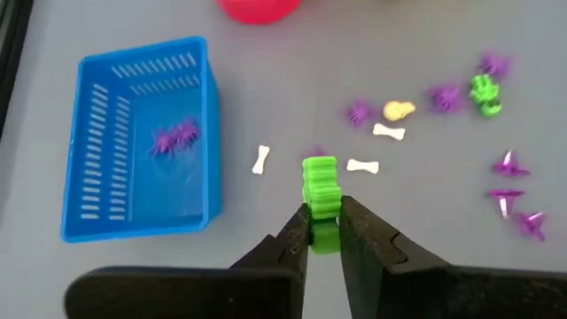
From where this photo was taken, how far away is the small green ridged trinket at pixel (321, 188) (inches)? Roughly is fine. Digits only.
4
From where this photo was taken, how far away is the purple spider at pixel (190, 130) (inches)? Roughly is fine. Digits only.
11
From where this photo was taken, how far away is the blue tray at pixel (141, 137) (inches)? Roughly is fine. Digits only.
11
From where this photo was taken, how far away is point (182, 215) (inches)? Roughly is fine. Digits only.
10
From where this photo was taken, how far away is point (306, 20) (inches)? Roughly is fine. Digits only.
11
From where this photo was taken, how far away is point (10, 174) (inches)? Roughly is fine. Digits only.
12
